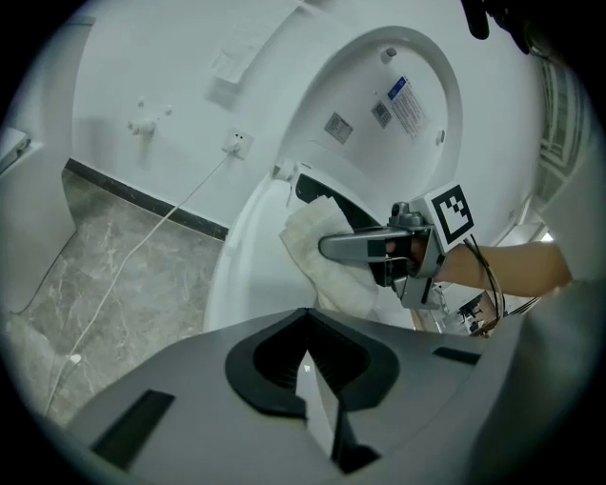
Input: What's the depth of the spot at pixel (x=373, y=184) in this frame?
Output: 30.3 centimeters
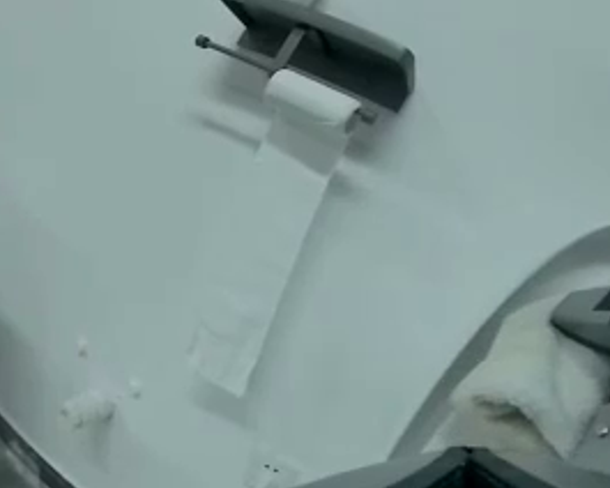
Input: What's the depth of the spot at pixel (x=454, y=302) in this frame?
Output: 42.8 centimeters
